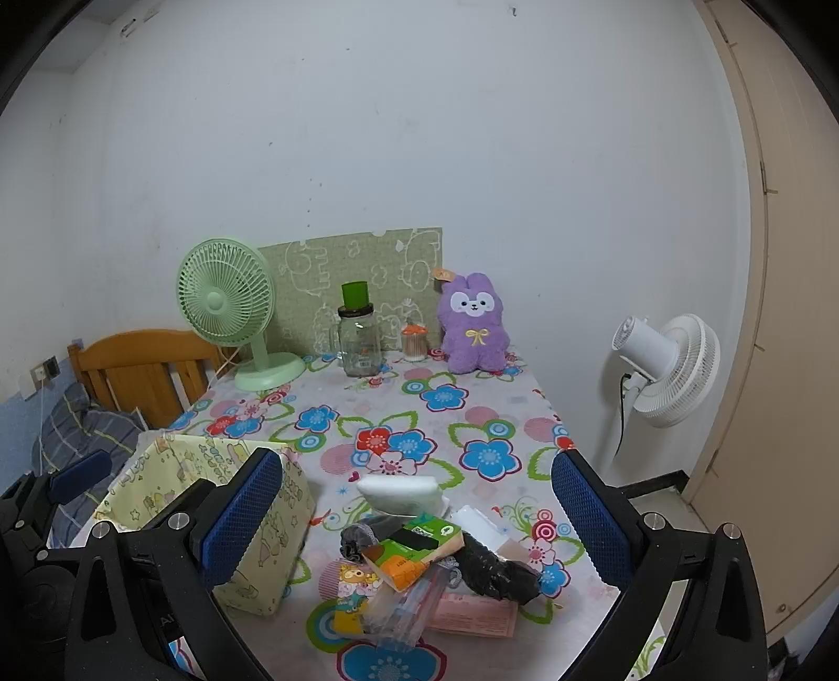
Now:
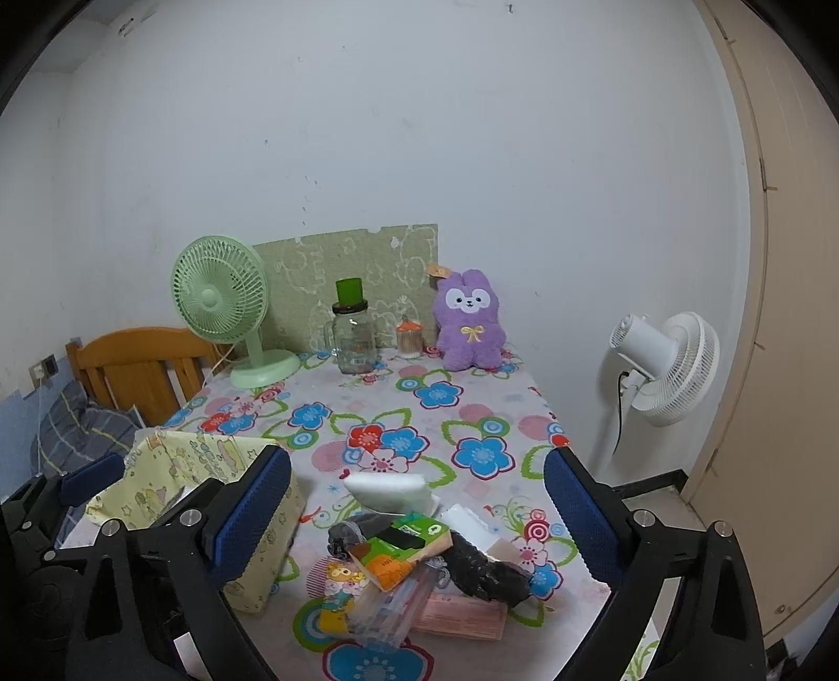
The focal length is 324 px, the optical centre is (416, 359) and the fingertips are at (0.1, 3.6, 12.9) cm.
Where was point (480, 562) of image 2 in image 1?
[491, 562]
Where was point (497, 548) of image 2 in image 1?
[506, 548]
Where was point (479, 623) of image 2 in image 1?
[490, 621]
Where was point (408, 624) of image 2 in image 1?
[422, 624]
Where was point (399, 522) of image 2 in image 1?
[411, 524]
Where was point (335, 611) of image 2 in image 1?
[349, 612]
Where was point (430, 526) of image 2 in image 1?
[442, 527]
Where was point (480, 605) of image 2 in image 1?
[491, 604]
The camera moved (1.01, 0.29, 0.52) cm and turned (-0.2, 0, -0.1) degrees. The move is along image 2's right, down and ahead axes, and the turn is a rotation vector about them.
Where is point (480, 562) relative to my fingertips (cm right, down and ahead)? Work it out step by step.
In image 1: (491, 562)
Lens distortion: too large to triangulate
Depth by eye ≈ 21.5 cm
Right of the camera ≈ 5.0 cm
Down from the camera ≈ 16.1 cm
Offset = (right, down, depth) − fingertips = (5.0, 16.1, 21.5) − (0.1, 3.6, 12.9) = (4.9, 12.5, 8.6) cm
Between the fingers? no
